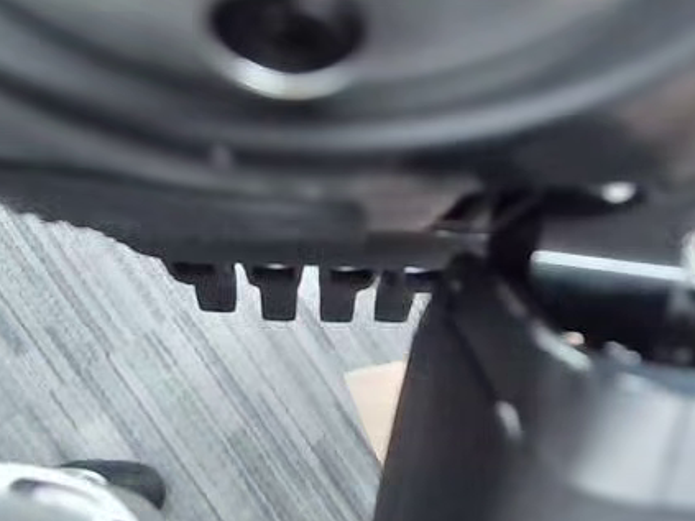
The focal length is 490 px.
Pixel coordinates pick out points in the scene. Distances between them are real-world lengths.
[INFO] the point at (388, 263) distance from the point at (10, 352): 0.54 metres
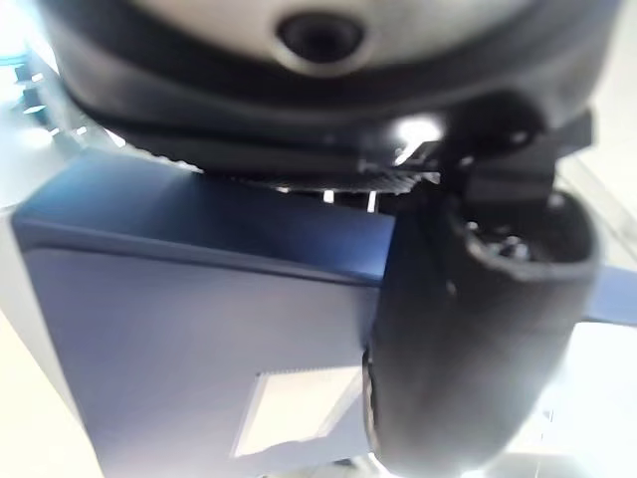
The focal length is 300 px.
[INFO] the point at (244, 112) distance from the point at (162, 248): 0.04 metres
